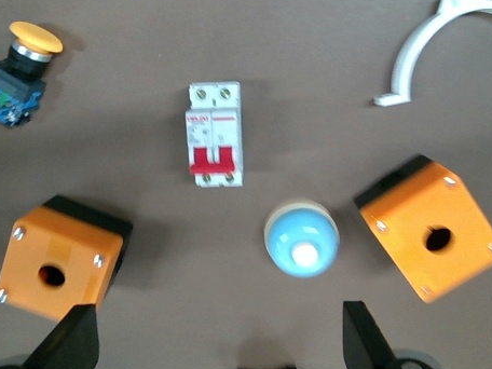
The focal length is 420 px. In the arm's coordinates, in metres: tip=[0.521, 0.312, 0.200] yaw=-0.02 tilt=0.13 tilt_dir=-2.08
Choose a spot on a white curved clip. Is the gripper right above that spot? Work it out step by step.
White curved clip: at (464, 0)
Going straight down, the gripper lands at: (246, 174)
Error right in the image ≈ 0.166 m
Error up in the image ≈ 0.137 m
Image right, in the arm's axes = (cos(yaw), sin(yaw)) = (cos(-0.02), sin(-0.02)) = (1.000, -0.020)
Image up, in the arm's axes = (-sin(yaw), cos(yaw)) = (0.020, 1.000)
Move = error right × image right + error up × image up = 0.166 × (1.000, -0.020) + 0.137 × (0.020, 1.000) = (0.169, 0.134) m
New position = tip + move = (0.521, 0.312) + (0.169, 0.134) = (0.690, 0.446) m
Distance to move = √(0.169² + 0.134²) = 0.216 m
Lined up (within 0.02 m)? 0.216 ≥ 0.02, so no
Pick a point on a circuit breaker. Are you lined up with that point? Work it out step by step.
Circuit breaker: at (213, 118)
Going straight down, the gripper lands at: (246, 174)
Error right in the image ≈ -0.018 m
Error up in the image ≈ 0.057 m
Image right, in the arm's axes = (cos(yaw), sin(yaw)) = (cos(-0.02), sin(-0.02)) = (1.000, -0.020)
Image up, in the arm's axes = (-sin(yaw), cos(yaw)) = (0.020, 1.000)
Move = error right × image right + error up × image up = -0.018 × (1.000, -0.020) + 0.057 × (0.020, 1.000) = (-0.017, 0.057) m
New position = tip + move = (0.521, 0.312) + (-0.017, 0.057) = (0.504, 0.369) m
Distance to move = √((-0.017)² + 0.057²) = 0.059 m
Lined up (within 0.02 m)? 0.059 ≥ 0.02, so no
